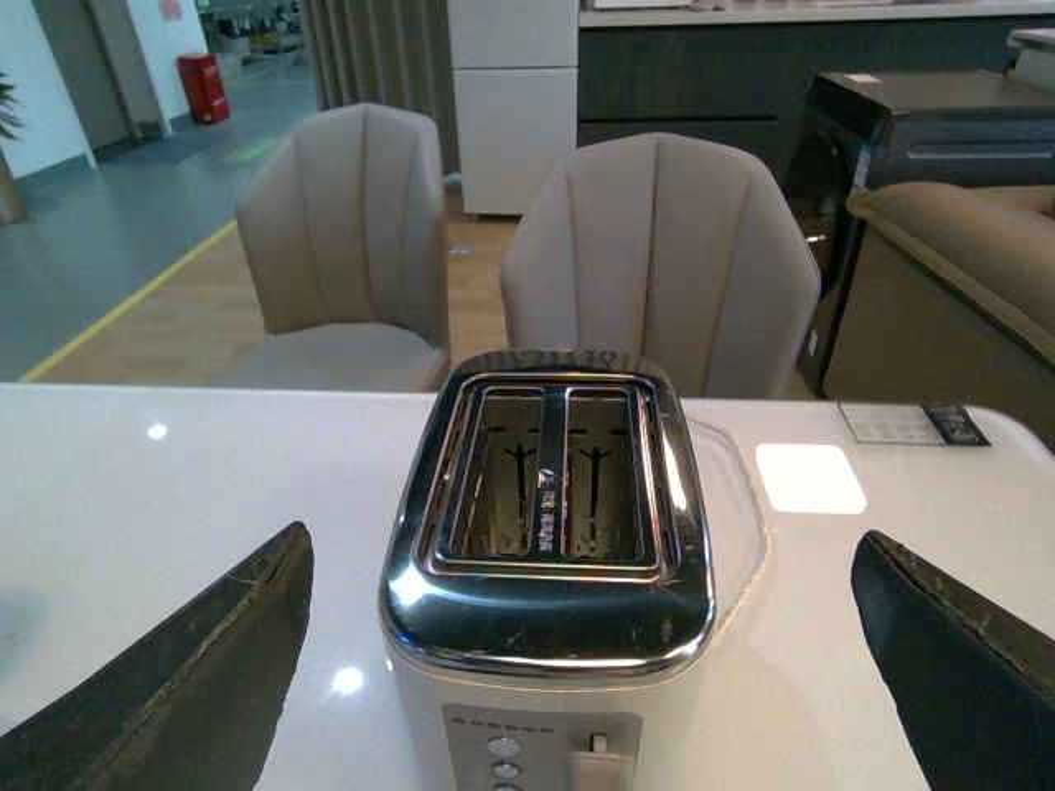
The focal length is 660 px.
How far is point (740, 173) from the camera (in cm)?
100.0
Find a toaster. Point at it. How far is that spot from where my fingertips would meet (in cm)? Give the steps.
Where the fingertips would meet: pixel (579, 550), depth ~ 10.0 cm
Toaster: pixel (548, 594), depth ~ 28.1 cm
Forward = object depth - fingertip depth = 28.1 - 10.0 = 18.1 cm
Right of the fingertips ~ 0.1 cm
Down from the fingertips ~ 5.9 cm
Distance = sqrt(forward**2 + right**2 + down**2) = sqrt(18.1**2 + 0.1**2 + 5.9**2) = 19.0 cm
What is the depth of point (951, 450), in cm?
66.9
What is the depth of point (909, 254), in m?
1.498
